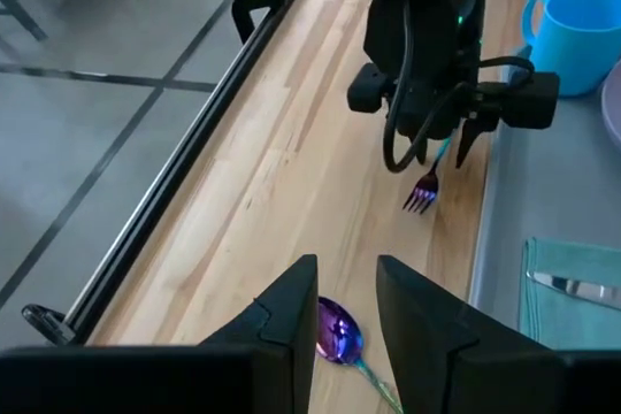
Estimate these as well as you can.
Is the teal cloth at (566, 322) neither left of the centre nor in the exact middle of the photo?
yes
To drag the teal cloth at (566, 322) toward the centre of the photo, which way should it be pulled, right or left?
left
